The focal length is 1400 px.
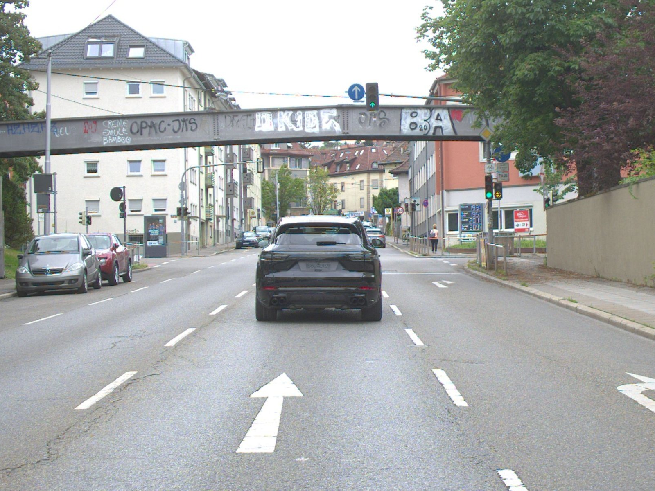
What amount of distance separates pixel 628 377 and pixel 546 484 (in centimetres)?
590

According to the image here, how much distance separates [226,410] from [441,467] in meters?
3.10

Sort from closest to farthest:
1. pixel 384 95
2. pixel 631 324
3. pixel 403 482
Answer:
1. pixel 403 482
2. pixel 631 324
3. pixel 384 95

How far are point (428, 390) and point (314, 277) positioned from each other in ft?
26.0

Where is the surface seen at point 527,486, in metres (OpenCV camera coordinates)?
(1.18, 1.41, 8.26)

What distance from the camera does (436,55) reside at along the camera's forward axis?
44.1m

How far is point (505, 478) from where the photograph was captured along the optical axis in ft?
28.2

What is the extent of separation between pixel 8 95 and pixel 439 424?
52520 mm

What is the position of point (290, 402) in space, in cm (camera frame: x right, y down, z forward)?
(-32, 135, 1224)

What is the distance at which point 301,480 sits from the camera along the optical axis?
8461 millimetres

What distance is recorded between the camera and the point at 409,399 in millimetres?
12260

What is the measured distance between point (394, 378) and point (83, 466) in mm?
5519

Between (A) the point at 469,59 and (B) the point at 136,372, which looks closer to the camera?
(B) the point at 136,372

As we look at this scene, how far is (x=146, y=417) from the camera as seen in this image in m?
11.3

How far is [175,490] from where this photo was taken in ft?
27.3

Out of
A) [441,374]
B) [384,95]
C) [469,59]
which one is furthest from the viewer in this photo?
[384,95]

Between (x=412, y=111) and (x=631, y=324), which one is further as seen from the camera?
(x=412, y=111)

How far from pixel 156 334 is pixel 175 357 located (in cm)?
375

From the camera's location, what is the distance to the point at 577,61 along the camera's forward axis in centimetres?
3526

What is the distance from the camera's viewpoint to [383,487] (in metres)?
8.35

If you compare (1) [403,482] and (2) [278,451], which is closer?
(1) [403,482]

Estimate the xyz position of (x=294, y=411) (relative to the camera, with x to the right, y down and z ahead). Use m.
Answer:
(-0.27, 1.37, 11.60)

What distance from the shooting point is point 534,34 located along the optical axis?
35629 mm
